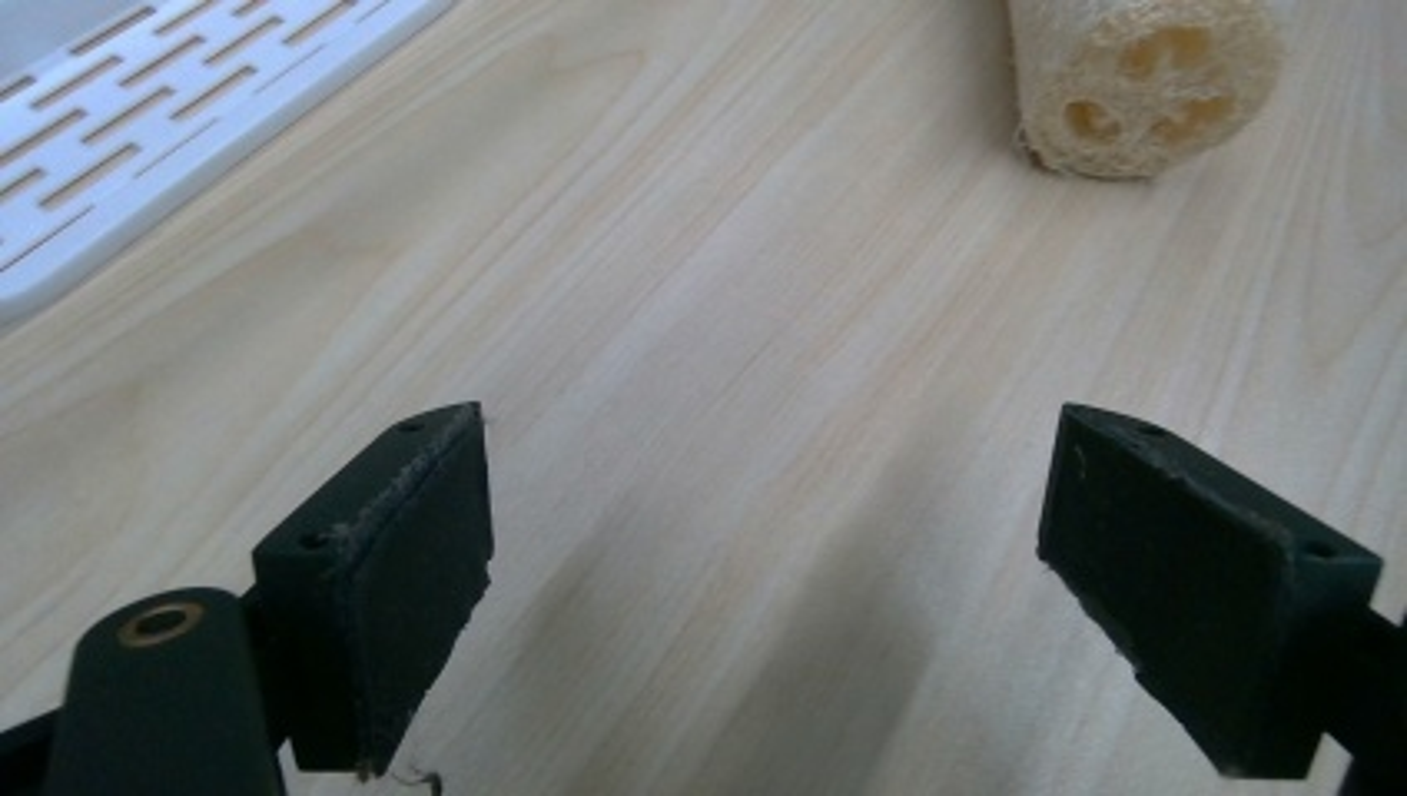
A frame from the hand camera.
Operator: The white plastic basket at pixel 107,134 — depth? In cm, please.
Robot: 16 centimeters.
